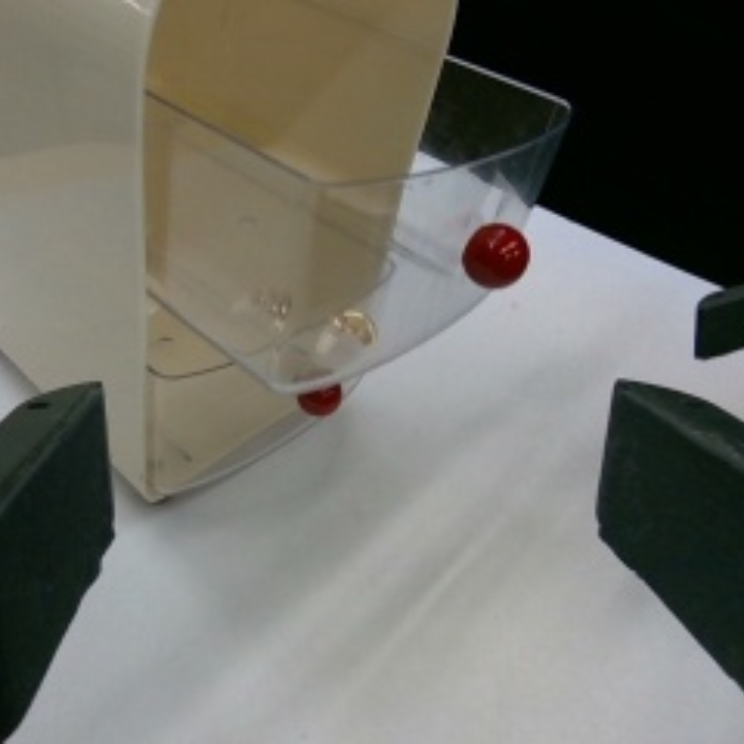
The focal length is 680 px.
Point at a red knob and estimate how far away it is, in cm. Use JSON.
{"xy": [497, 255], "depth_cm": 17.5}
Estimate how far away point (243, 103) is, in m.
0.303
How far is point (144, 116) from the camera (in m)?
0.159
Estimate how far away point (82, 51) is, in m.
0.165
